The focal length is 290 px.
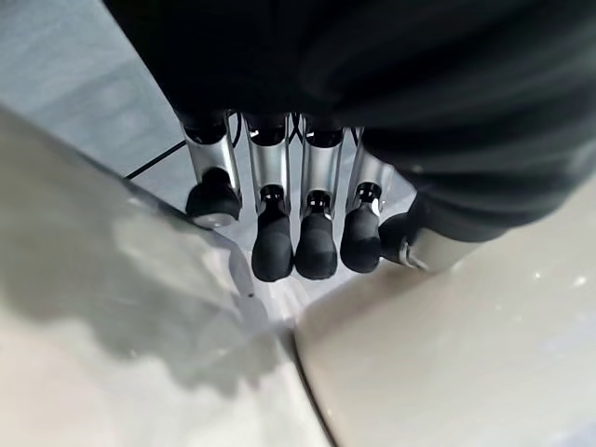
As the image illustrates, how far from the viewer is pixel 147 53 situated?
6.9 cm

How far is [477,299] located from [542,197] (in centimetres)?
5.2

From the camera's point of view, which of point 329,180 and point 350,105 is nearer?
point 350,105

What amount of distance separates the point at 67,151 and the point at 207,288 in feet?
0.177

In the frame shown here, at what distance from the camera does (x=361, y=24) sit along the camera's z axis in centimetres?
4.7

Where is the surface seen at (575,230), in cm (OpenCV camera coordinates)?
(9.3, -0.3, 10.0)

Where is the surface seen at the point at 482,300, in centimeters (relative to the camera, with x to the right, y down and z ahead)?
(6.4, 2.2, 10.4)

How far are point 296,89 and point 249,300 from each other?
89mm

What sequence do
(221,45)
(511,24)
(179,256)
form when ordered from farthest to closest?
(179,256) > (221,45) > (511,24)

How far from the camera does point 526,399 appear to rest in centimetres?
9.6

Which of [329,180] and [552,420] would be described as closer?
[552,420]

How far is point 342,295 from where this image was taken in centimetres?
13.0

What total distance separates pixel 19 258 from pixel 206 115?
73 mm

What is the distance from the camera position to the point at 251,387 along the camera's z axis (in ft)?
0.293

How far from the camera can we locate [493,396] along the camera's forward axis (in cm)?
9.7

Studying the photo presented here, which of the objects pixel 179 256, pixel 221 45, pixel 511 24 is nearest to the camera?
pixel 511 24

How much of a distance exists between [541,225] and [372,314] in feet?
0.222

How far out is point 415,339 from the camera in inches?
4.20

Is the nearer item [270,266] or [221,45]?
[221,45]

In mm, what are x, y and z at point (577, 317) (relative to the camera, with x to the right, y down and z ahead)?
(91, 26, 97)

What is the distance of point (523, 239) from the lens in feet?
0.342

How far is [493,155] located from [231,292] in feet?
0.315

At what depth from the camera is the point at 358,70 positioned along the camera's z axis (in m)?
0.054
